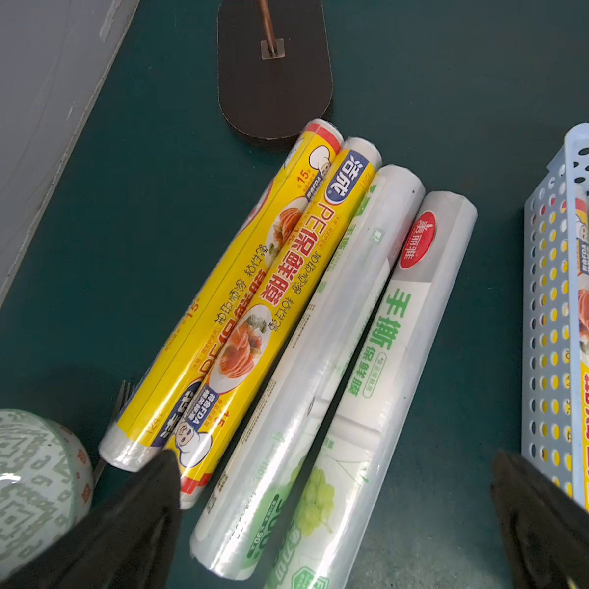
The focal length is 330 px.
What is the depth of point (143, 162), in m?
0.34
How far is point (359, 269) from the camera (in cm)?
25.7
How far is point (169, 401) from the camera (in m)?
0.24
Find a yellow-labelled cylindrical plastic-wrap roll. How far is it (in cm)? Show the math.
Position in the image: (141, 430)
Opposite edges: (204, 283), (245, 310)
Span in pixels = √((245 − 204)² + (310 − 283)²) = 49 px
True span ≈ 3.7 cm
Depth = focal length × true span ÷ span in pixels = 330 × 3.7 ÷ 49 = 24.9 cm
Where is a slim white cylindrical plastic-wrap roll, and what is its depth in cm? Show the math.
Position in the image: (343, 485)
Opposite edges: (346, 384), (408, 409)
Span in pixels = √((408 − 346)² + (409 − 384)²) = 67 px
True span ≈ 4.6 cm
Depth = focal length × true span ÷ span in pixels = 330 × 4.6 ÷ 67 = 22.7 cm
